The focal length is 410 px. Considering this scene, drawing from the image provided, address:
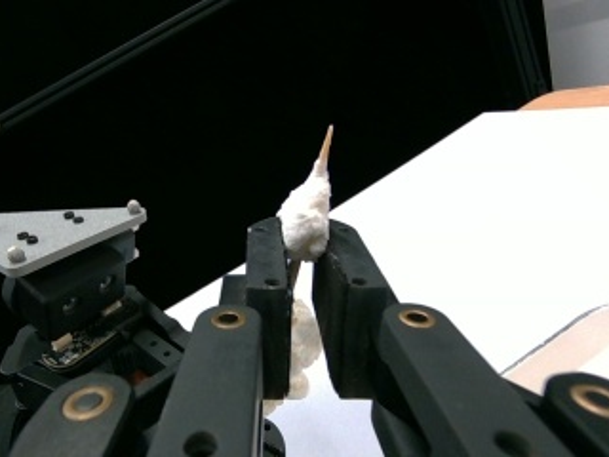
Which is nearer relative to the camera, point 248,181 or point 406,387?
point 406,387

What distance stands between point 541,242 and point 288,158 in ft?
3.22

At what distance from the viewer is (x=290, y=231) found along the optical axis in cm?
10.4

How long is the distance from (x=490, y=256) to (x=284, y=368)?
9.97 inches

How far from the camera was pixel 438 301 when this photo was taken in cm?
28.1

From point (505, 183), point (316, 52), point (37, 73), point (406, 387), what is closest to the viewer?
point (406, 387)

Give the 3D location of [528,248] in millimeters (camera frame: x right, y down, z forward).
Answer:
(146, 13, 287)

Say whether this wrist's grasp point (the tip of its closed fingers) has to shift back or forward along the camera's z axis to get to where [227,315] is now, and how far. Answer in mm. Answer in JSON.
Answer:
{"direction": "back", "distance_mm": 40}

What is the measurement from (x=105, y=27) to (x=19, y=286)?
105.7cm

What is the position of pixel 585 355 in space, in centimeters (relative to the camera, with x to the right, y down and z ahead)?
(12.7, 5.8, 20.1)

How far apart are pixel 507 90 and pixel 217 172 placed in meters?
1.01

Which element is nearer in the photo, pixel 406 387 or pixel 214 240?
pixel 406 387

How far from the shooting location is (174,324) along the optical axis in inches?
7.63

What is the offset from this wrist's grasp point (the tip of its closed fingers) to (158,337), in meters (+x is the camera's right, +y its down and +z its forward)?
(-0.066, 0.043, 0.074)

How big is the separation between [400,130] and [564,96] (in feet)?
2.71

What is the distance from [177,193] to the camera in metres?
1.13

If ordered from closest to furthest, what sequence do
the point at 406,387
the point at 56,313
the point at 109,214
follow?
the point at 406,387 → the point at 56,313 → the point at 109,214

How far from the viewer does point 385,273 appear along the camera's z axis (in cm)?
33.9

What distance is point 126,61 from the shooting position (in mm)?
1006

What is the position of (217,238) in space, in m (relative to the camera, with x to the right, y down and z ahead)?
(-0.257, 0.031, 1.202)

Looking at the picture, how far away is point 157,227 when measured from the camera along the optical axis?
1.13m

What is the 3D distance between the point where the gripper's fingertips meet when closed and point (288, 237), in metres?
0.01

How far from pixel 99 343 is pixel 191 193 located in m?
1.01

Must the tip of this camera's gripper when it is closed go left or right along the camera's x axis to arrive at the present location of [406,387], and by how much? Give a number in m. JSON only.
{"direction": "right", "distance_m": 0.018}

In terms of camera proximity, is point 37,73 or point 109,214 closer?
point 109,214

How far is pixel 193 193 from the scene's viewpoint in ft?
3.75

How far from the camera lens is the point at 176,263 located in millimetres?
1174
